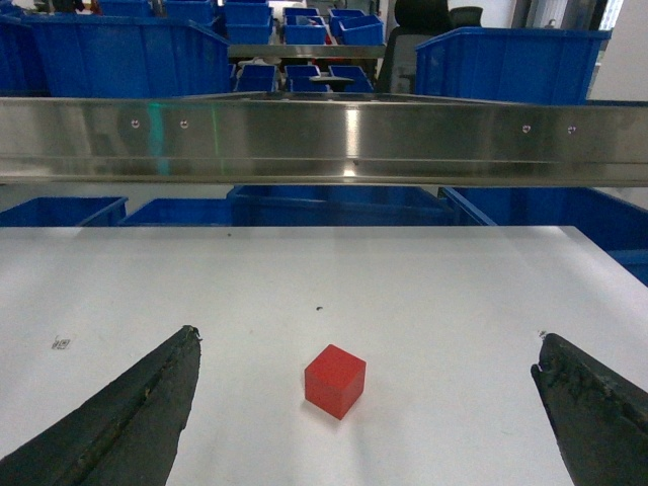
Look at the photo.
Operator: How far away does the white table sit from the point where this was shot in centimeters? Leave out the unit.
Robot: 45.2
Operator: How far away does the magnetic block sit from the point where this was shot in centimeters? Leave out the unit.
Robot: 30.1
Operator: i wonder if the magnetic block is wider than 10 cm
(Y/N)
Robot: N
